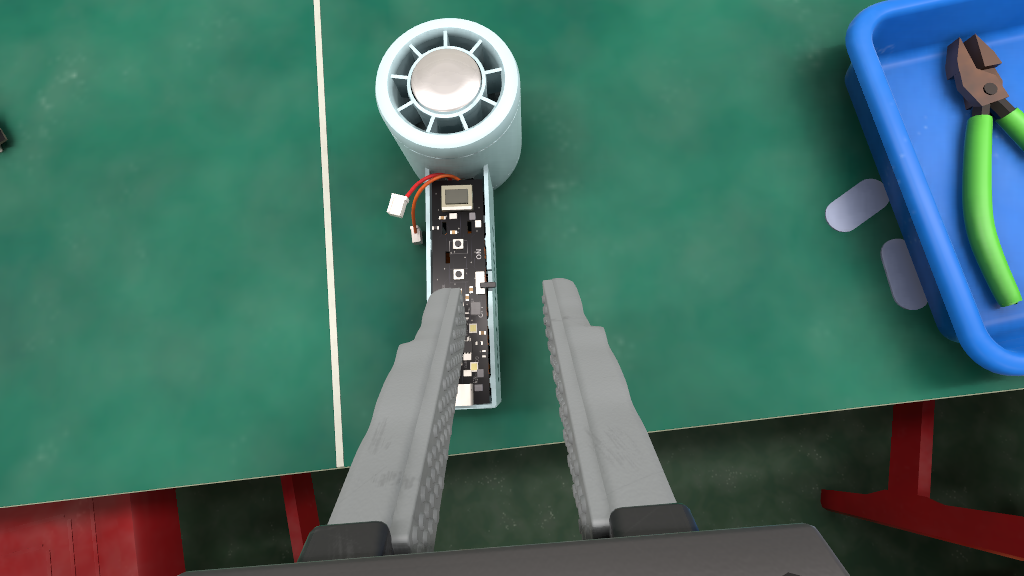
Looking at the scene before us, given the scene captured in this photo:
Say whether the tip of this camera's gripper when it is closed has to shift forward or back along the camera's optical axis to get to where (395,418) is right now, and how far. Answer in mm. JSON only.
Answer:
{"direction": "back", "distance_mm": 68}

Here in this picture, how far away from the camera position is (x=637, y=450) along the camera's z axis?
85 millimetres

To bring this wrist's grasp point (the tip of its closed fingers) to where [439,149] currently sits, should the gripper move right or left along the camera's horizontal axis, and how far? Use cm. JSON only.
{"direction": "left", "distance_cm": 2.3}

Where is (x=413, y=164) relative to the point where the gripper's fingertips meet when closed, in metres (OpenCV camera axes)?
(-0.038, -0.058, 0.028)

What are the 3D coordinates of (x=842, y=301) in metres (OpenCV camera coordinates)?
(0.145, 0.006, 0.205)

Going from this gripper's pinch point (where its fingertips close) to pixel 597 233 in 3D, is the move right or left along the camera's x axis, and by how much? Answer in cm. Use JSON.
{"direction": "right", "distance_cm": 4.2}

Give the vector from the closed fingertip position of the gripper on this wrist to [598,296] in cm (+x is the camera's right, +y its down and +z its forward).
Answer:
(4.2, -0.2, 4.2)

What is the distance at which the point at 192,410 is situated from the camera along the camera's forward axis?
20.8 centimetres

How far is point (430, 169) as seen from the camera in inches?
7.43

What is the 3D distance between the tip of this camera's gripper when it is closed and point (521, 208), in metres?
0.066

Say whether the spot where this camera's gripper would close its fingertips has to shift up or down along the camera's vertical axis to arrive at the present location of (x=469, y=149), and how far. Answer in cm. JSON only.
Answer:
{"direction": "up", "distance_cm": 5.6}

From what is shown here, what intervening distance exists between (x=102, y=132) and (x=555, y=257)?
233 mm

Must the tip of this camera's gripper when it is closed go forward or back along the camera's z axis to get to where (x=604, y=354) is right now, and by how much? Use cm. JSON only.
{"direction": "back", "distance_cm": 5.3}

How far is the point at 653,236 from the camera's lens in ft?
0.700

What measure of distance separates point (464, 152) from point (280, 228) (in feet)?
0.349

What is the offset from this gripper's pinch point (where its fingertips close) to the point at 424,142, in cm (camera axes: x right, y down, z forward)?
(-2.9, -5.8, 0.1)

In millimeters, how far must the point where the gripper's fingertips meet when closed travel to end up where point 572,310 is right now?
35

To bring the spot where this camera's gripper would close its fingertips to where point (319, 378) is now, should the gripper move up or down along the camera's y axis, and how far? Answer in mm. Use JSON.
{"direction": "down", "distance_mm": 34}

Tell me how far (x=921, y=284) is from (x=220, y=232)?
1.041 feet

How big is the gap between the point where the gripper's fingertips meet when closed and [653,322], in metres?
0.077
